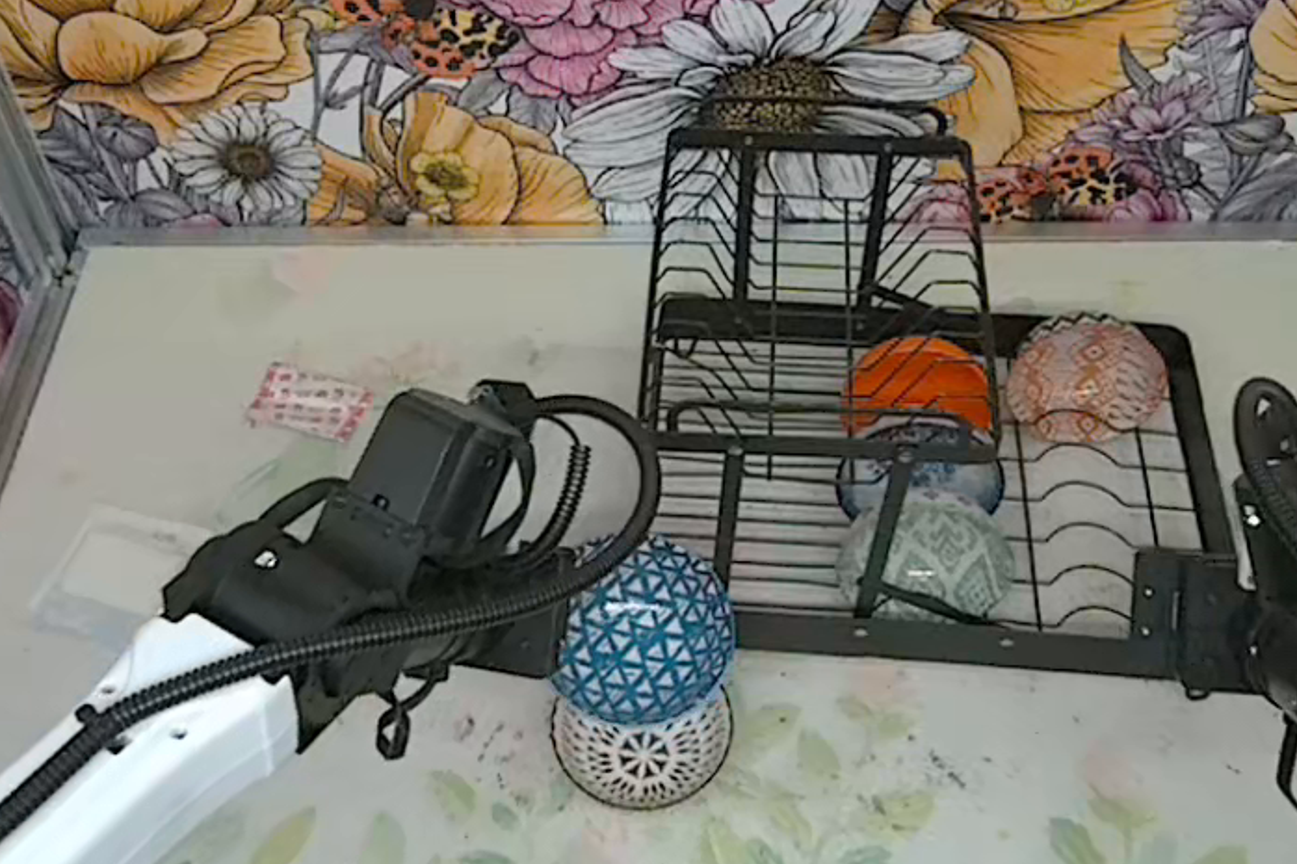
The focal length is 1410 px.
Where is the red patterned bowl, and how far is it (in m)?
(1082, 372), 1.098 m
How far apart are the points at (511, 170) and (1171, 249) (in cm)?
58.9
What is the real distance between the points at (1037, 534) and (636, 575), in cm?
33.6
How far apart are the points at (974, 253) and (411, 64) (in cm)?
50.7
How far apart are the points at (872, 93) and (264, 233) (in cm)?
55.6
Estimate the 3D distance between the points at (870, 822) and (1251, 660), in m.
0.313
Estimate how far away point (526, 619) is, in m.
0.714
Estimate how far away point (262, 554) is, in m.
0.568
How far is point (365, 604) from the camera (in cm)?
56.1
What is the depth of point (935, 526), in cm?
98.7
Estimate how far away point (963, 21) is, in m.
1.116
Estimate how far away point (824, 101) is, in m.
1.180
